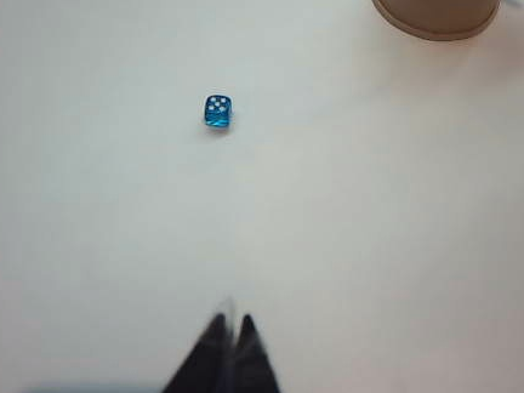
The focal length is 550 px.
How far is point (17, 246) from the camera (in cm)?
22.8
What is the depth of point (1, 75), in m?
0.275
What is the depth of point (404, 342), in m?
0.213
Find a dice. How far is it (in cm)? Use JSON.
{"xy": [218, 103], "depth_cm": 25.6}
